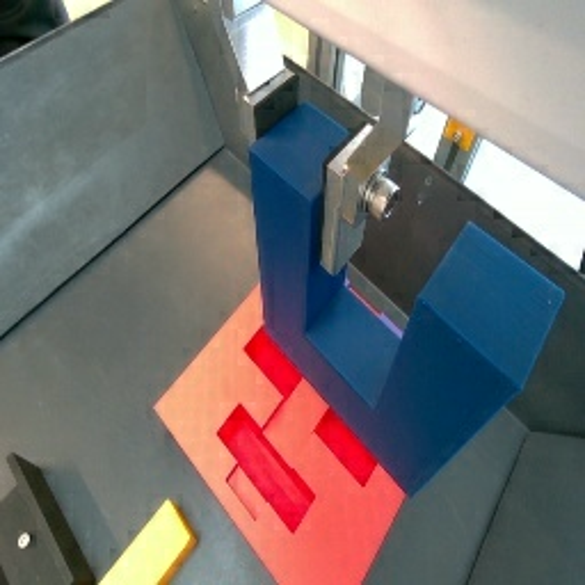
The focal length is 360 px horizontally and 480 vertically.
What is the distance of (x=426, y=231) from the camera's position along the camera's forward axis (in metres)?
0.40

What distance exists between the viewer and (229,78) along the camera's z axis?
1.699ft

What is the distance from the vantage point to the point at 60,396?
42.7cm

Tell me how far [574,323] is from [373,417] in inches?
10.85

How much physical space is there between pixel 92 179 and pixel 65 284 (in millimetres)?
117

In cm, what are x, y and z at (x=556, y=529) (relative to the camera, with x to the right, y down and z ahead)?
(25.3, 16.7, 33.2)

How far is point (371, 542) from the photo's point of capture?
0.32 m

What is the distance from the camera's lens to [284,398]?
0.39 meters

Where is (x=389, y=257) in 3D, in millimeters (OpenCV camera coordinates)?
(134, -34, 461)

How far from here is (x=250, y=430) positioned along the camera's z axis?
40.0cm

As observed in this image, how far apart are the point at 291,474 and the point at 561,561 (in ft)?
0.82

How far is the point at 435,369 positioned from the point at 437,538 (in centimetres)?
33.1

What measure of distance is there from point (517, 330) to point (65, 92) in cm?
57.2

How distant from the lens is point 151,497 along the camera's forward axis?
0.38 meters

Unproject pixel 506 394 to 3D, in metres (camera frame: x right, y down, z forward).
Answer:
(0.061, 0.021, 0.098)

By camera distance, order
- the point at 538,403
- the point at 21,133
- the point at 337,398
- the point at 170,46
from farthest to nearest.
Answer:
the point at 170,46 > the point at 21,133 > the point at 538,403 > the point at 337,398

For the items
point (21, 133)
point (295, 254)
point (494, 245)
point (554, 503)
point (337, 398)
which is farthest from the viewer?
point (21, 133)

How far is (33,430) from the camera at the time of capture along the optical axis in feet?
1.34

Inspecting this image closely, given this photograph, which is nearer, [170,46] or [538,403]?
[538,403]

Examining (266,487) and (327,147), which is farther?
(266,487)

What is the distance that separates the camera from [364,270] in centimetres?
50.7

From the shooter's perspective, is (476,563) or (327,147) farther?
(476,563)

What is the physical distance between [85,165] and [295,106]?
0.46m
